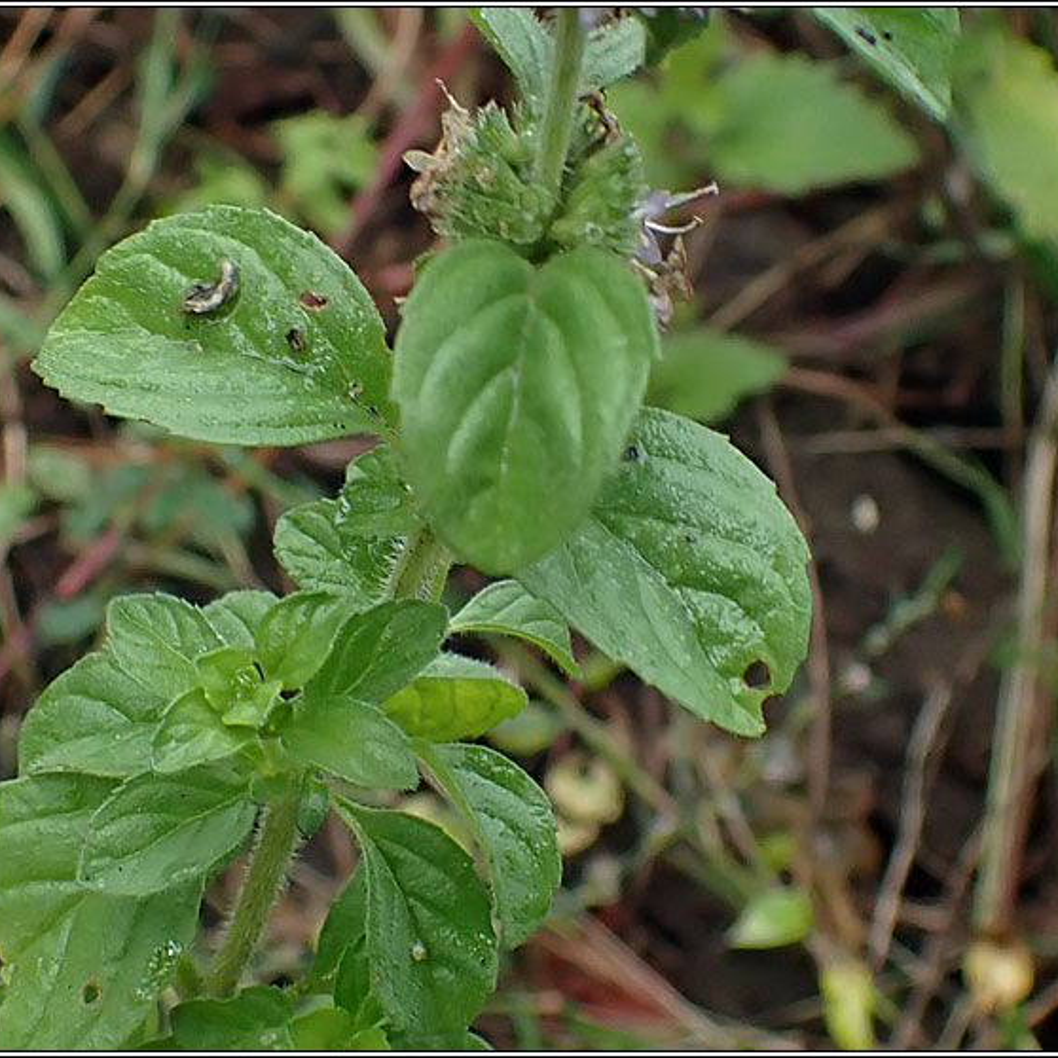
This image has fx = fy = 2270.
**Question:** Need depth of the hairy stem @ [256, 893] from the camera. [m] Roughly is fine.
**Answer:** Around 0.21 m

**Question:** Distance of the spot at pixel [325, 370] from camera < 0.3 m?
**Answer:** Yes

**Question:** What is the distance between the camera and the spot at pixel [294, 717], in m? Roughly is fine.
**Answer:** Around 0.19 m

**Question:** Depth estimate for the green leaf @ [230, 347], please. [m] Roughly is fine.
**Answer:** Around 0.19 m

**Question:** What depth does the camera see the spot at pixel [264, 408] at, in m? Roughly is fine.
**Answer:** Around 0.18 m

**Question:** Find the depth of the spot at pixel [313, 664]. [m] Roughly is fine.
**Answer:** Around 0.19 m

